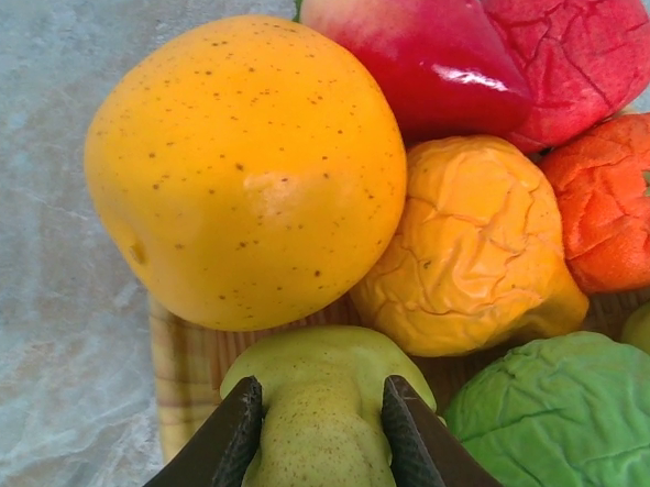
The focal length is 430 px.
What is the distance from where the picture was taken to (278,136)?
0.273ft

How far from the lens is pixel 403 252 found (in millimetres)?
116

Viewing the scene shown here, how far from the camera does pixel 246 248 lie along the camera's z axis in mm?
85

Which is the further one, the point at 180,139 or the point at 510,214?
the point at 510,214

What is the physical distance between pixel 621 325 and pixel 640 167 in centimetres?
5.8

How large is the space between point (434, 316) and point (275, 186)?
0.058 m

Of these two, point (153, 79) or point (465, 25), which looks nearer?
point (153, 79)

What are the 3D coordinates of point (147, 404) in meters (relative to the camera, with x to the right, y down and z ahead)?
(-0.063, 0.057, 0.150)

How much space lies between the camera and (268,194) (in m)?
0.082

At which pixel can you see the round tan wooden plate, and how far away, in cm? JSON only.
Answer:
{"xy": [186, 360], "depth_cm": 13.5}

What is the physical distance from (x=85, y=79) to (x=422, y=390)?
17.5cm

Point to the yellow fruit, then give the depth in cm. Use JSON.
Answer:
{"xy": [246, 167], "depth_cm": 8.1}

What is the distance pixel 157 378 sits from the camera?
132 millimetres

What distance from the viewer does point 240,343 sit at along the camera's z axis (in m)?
0.144

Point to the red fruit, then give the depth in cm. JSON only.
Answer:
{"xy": [406, 46], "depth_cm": 11.1}

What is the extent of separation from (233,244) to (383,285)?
0.167ft

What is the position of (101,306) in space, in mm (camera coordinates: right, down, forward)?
(-82, 23, 155)

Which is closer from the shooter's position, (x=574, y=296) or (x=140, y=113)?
(x=140, y=113)

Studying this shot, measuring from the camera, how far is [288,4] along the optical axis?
0.197m

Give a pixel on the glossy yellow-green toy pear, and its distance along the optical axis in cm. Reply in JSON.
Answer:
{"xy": [318, 469], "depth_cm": 7.3}

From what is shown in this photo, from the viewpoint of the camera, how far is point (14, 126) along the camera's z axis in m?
0.166
